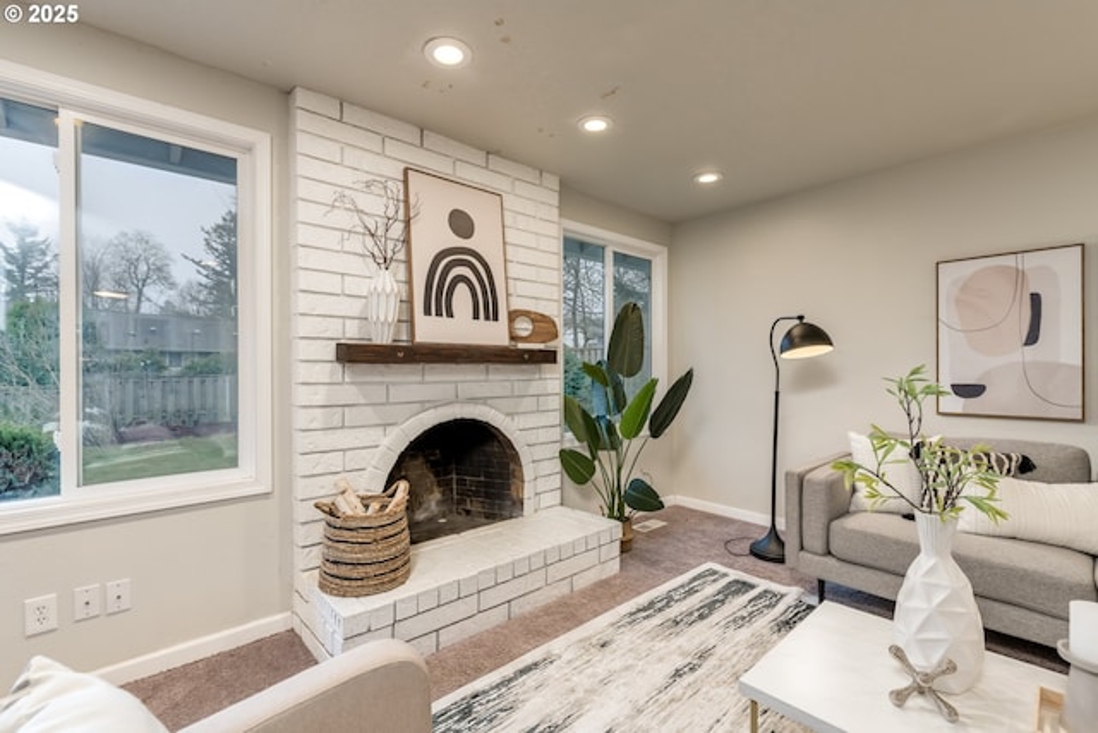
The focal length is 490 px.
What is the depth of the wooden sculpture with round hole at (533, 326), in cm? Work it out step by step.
Opposite edges: (508, 326), (558, 327)
True span ≈ 30.5 cm
Apparent span = √((558 - 508)² + (327 - 326)²) = 50 px
Depth = focal length × true span / apparent span = 490 × 30.5 / 50 = 298.9 cm
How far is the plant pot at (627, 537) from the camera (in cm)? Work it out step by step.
Opposite edges: (629, 518), (625, 553)
True span ≈ 22.7 cm
Apparent span = √((629 - 625)² + (553 - 518)²) = 35 px
Depth = focal length × true span / apparent span = 490 × 22.7 / 35 = 317.8 cm
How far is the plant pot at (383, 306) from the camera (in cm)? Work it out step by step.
Opposite edges: (383, 268), (383, 344)
True span ≈ 35.2 cm
Apparent span = 344 - 268 = 76 px
Depth = focal length × true span / apparent span = 490 × 35.2 / 76 = 226.9 cm
